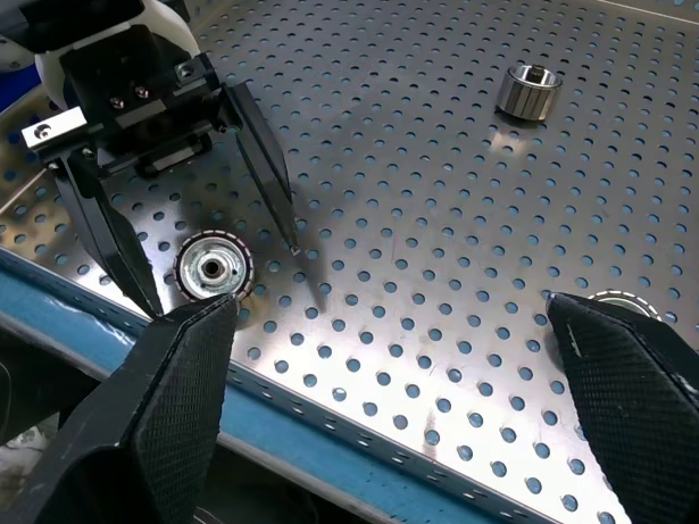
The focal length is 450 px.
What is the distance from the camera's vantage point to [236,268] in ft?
0.714

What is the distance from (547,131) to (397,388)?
20.0cm

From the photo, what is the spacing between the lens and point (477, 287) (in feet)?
0.775

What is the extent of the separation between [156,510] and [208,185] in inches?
8.92

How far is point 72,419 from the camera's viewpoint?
59 millimetres

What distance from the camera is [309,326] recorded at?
0.728 ft

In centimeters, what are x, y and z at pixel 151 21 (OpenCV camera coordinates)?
(-8.4, -10.3, 18.6)

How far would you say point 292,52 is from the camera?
32.6 cm

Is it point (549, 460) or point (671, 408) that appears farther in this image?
point (549, 460)

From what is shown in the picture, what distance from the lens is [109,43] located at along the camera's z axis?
0.179 m

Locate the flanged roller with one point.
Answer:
[622,301]

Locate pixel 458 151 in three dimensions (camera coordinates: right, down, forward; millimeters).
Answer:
(70, -70, 286)

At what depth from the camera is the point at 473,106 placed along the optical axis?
0.307m

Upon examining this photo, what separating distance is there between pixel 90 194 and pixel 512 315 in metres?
0.201

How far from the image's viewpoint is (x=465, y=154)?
0.283 meters

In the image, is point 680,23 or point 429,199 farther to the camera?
point 680,23

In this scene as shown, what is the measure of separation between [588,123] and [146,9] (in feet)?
0.890

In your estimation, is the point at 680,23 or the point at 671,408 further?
the point at 680,23
